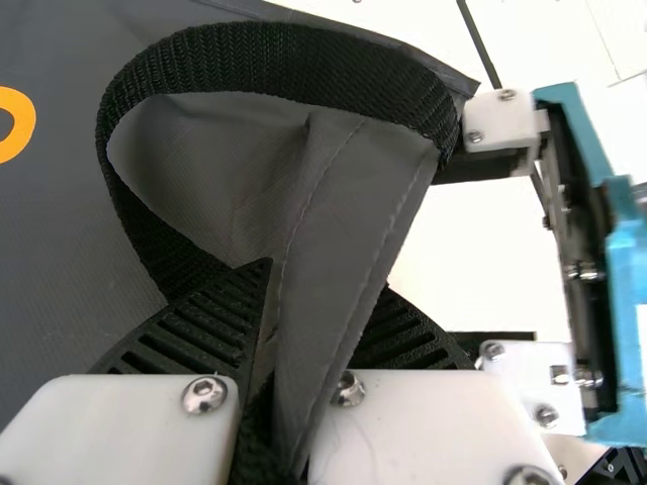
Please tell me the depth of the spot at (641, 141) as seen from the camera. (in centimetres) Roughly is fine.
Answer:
60
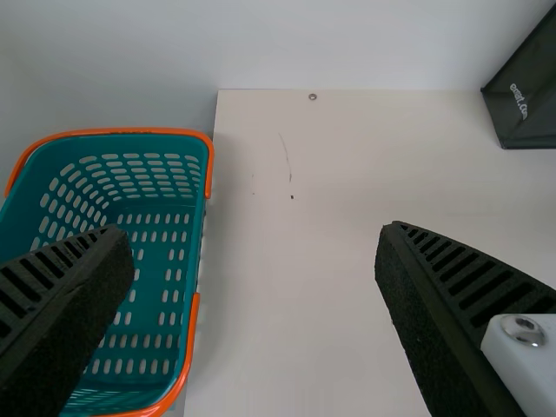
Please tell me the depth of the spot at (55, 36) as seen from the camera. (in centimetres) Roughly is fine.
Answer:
53
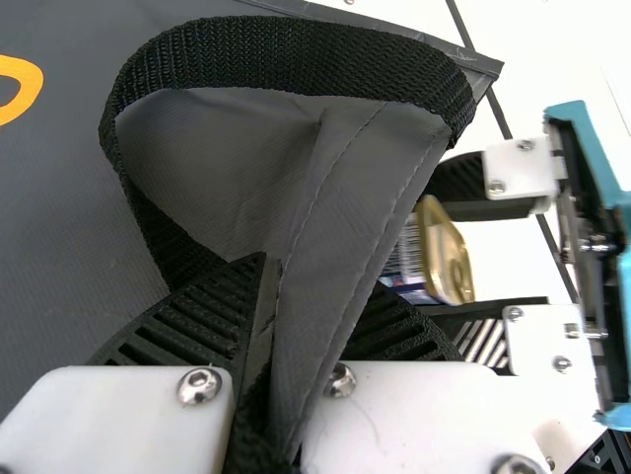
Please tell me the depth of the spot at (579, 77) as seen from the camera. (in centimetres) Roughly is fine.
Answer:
59
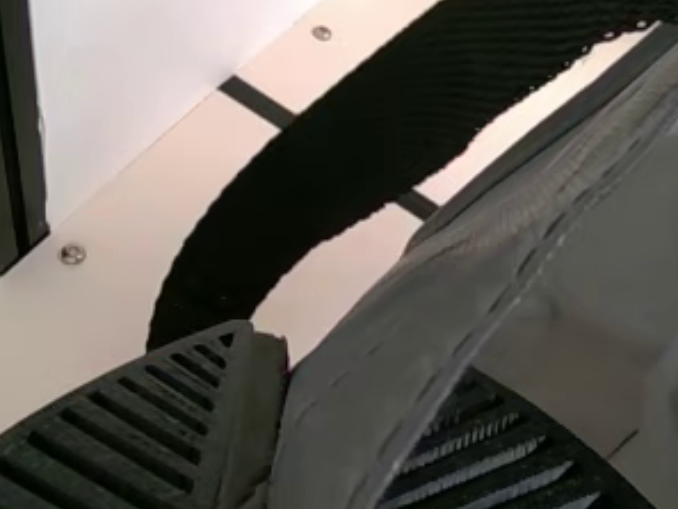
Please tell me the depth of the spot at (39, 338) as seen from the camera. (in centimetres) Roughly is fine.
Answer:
47
